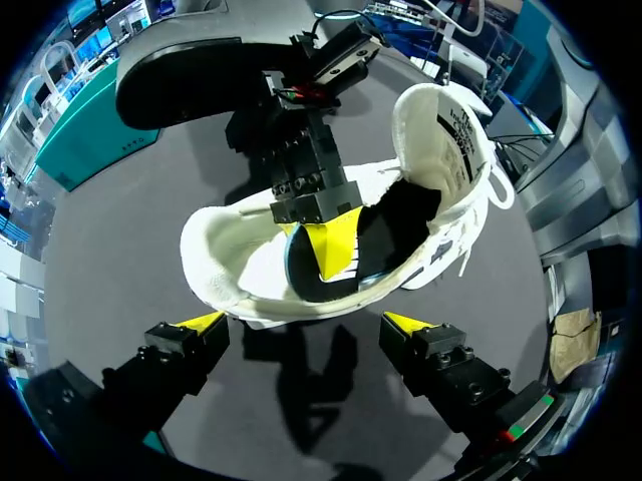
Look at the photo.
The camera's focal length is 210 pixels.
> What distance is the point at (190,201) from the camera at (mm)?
around 210 mm
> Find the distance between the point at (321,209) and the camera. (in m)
around 0.090 m
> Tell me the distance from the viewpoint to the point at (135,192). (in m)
around 0.212 m
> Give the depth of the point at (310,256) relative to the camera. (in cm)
around 11.2 cm
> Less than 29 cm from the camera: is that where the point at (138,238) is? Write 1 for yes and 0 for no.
1
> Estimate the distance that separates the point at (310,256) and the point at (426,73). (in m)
around 0.593 m
